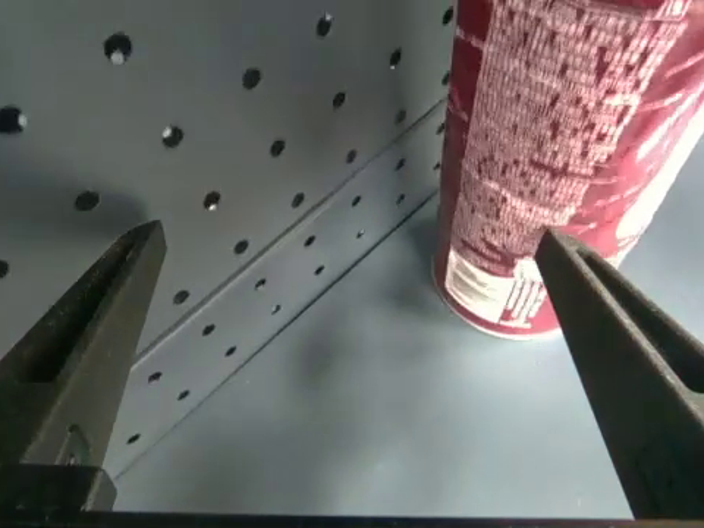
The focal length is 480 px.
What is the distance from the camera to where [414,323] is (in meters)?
0.203

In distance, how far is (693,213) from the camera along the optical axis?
8.62 inches

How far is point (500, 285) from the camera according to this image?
16.8cm

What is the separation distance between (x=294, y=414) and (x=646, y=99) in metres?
0.151

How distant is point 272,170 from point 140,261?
61 millimetres

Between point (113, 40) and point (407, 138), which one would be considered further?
point (407, 138)

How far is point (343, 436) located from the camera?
0.181 meters

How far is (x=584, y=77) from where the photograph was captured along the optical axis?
10.1 cm

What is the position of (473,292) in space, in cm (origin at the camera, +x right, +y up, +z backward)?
(4.4, -1.1, -18.0)

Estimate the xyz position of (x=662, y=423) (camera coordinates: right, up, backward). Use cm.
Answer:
(5.2, -2.7, -8.5)

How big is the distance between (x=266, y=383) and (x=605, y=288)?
0.437ft

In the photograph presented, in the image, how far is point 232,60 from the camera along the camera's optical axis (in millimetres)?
121

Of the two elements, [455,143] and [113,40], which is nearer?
[113,40]

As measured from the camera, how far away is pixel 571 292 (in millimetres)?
116

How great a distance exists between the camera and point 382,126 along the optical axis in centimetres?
18.4

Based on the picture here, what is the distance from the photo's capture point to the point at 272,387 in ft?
0.639

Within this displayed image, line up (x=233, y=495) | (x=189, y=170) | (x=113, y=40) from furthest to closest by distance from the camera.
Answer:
1. (x=233, y=495)
2. (x=189, y=170)
3. (x=113, y=40)

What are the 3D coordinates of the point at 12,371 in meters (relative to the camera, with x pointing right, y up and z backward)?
(-0.057, -0.018, -0.075)

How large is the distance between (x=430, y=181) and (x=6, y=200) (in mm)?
177

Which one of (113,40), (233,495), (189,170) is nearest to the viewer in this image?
(113,40)

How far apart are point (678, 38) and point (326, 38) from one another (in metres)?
0.085

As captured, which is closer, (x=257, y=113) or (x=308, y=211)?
(x=257, y=113)

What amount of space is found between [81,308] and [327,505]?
11.8 centimetres
